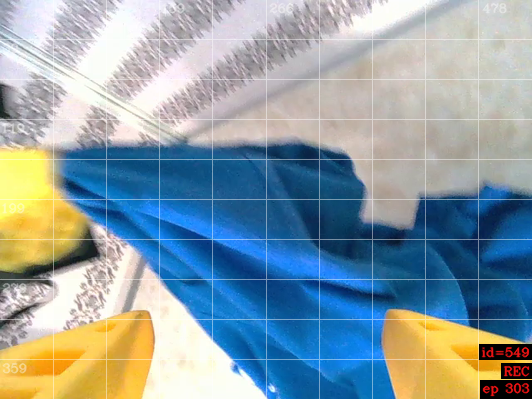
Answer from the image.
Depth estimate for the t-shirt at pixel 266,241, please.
13.0 centimeters
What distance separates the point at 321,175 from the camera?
19.6 centimeters
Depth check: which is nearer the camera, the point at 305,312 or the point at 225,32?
the point at 305,312
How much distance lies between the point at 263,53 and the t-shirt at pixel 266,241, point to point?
56.9 centimeters
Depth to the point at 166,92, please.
78.9 centimeters
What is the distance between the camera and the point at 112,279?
81.0 centimeters
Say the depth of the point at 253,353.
21.3 centimeters
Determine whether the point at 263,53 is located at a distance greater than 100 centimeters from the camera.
nope
